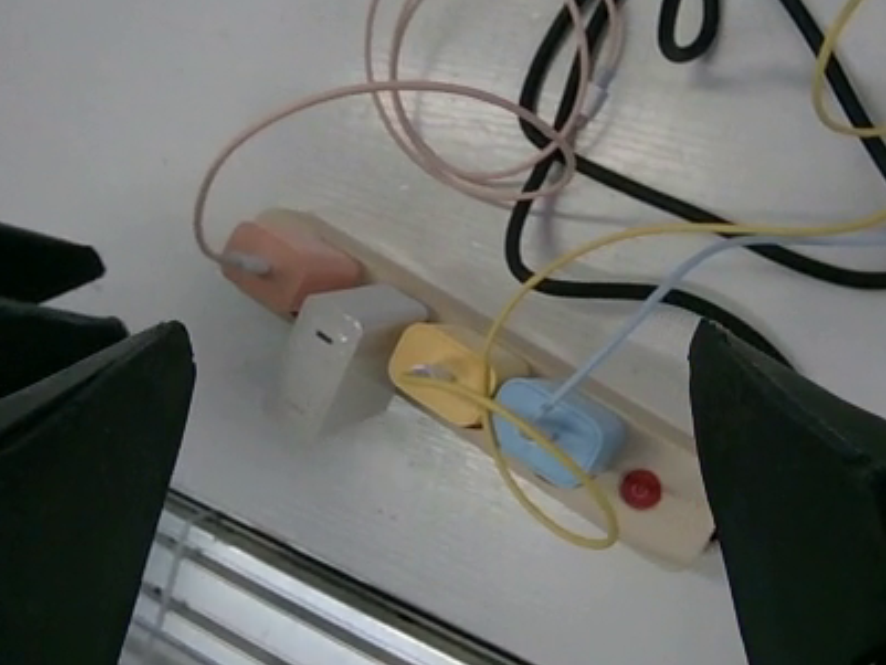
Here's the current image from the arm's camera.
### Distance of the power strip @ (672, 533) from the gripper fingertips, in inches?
9.0in

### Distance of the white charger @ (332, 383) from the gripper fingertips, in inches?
7.6in

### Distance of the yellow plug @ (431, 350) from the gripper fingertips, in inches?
7.4in

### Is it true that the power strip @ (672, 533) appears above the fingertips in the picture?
no

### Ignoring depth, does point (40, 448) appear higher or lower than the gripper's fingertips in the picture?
lower

